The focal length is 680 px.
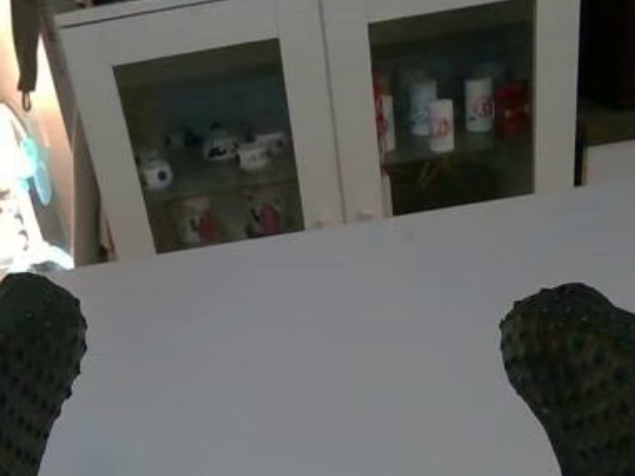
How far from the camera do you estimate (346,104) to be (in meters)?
0.931

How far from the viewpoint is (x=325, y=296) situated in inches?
16.58

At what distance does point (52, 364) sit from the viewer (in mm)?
88

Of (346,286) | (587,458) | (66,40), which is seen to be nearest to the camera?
(587,458)

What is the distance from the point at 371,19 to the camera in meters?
0.896

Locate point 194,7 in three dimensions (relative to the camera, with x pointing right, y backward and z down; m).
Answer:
(-0.161, -0.867, -0.299)

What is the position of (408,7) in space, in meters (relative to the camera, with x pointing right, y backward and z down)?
(0.115, -0.894, -0.299)

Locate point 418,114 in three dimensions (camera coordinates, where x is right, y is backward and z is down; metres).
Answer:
(0.140, -0.981, -0.175)

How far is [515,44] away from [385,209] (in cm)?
28.1

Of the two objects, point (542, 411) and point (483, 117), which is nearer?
point (542, 411)

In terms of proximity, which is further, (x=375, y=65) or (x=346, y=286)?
(x=375, y=65)

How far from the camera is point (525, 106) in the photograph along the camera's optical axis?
959 mm

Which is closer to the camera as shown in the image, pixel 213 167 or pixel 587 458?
pixel 587 458

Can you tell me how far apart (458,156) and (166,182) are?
42.4 centimetres

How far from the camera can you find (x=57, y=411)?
9.0 cm

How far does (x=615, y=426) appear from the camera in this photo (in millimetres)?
84

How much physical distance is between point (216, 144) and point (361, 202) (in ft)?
0.743

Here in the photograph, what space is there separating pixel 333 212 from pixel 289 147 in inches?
4.42

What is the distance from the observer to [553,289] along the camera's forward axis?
0.103 meters

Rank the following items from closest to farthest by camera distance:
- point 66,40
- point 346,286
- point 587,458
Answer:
point 587,458 < point 346,286 < point 66,40

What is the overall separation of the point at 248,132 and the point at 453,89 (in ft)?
0.977

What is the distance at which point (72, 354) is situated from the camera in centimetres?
9.5

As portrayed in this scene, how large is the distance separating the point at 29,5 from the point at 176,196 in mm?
443
